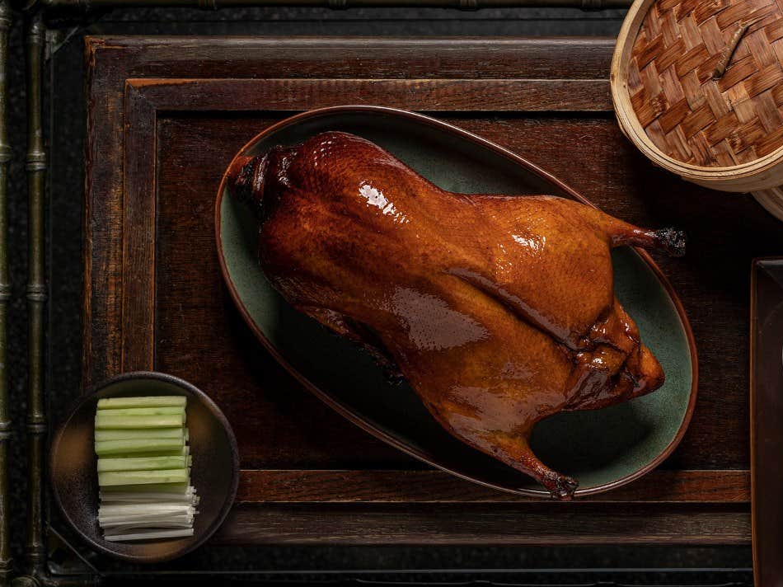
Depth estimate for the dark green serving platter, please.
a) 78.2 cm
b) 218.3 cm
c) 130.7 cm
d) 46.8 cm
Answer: a)
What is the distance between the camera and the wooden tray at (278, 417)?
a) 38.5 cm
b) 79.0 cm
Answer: b)
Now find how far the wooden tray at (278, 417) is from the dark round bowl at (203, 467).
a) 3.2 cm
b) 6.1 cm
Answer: b)
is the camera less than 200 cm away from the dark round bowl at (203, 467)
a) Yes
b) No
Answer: a)
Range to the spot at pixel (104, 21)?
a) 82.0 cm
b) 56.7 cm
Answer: a)
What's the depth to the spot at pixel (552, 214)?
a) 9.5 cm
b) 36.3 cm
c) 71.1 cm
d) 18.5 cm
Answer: c)
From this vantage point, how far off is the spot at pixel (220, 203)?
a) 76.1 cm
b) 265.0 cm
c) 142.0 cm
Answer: a)
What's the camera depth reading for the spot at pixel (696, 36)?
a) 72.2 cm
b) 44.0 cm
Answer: a)
